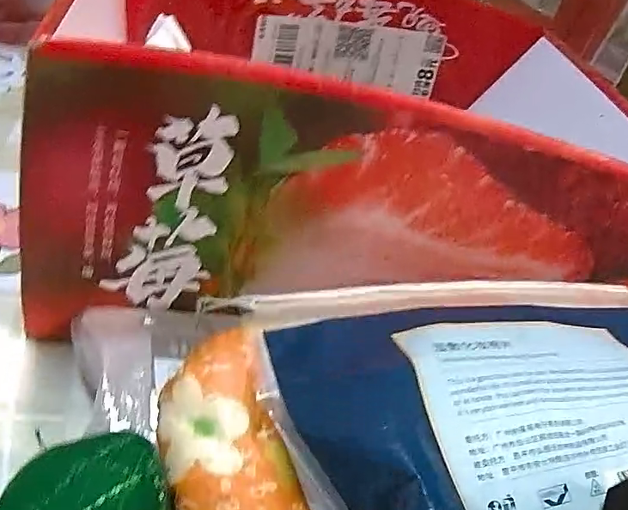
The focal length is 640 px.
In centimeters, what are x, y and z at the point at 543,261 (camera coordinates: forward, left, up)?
(26.7, -9.9, -0.1)

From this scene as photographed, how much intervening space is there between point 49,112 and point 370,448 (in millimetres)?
144

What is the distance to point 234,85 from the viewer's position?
0.652 feet

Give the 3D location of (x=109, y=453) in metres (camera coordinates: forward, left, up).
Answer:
(0.135, 0.048, -0.042)

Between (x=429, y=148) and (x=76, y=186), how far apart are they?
123mm

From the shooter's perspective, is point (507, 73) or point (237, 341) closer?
point (237, 341)

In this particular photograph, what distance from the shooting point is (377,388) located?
0.161 meters

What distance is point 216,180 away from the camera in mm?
219

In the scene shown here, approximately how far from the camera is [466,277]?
266 millimetres

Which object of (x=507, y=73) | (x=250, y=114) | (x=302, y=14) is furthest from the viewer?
(x=507, y=73)

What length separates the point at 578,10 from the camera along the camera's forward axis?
1.963 ft

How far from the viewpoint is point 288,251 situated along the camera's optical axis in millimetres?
243

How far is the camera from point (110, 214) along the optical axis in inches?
8.60

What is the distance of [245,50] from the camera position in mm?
411

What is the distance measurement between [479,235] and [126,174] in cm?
13.8

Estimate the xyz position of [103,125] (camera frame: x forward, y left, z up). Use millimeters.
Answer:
(198, 69, 43)

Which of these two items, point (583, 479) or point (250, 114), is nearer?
point (583, 479)

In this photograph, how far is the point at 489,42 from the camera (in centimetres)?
43.6

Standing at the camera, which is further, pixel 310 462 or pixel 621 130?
pixel 621 130

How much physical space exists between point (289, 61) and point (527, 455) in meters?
0.343

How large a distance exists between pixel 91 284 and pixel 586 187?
0.652 feet

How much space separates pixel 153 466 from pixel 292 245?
0.383 feet

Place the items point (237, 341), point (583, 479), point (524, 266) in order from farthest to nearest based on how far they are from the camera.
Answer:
point (524, 266) → point (237, 341) → point (583, 479)
